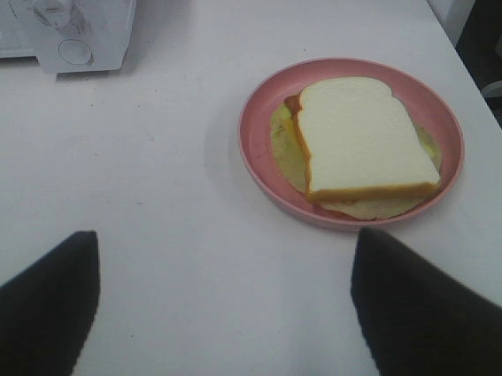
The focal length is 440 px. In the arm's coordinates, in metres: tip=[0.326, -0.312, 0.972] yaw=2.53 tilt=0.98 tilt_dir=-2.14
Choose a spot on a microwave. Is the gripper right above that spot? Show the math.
Microwave: at (59, 8)
Where the gripper would land: below the image
Error right in the image ≈ -0.167 m
Error up in the image ≈ 0.322 m
Image right, in the arm's axes = (cos(yaw), sin(yaw)) = (cos(2.53), sin(2.53)) = (-0.819, 0.574)
Image up, in the arm's axes = (-sin(yaw), cos(yaw)) = (-0.574, -0.819)
Move = error right × image right + error up × image up = -0.167 × (-0.819, 0.574) + 0.322 × (-0.574, -0.819) = (-0.048, -0.360) m
Target = tip + move = (0.326, -0.312) + (-0.048, -0.360) = (0.278, -0.672) m
Distance to move = √((-0.048)² + (-0.360)²) = 0.363 m
Lined up (within 0.02 m)? 0.363 ≥ 0.02, so no
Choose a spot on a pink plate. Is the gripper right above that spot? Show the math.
Pink plate: at (425, 106)
Where the gripper would land: below the image
Error right in the image ≈ 0.196 m
Error up in the image ≈ 0.248 m
Image right, in the arm's axes = (cos(yaw), sin(yaw)) = (cos(2.53), sin(2.53)) = (-0.819, 0.574)
Image up, in the arm's axes = (-sin(yaw), cos(yaw)) = (-0.574, -0.819)
Move = error right × image right + error up × image up = 0.196 × (-0.819, 0.574) + 0.248 × (-0.574, -0.819) = (-0.303, -0.091) m
Target = tip + move = (0.326, -0.312) + (-0.303, -0.091) = (0.023, -0.403) m
Distance to move = √((-0.303)² + (-0.091)²) = 0.316 m
Lined up (within 0.02 m)? 0.316 ≥ 0.02, so no
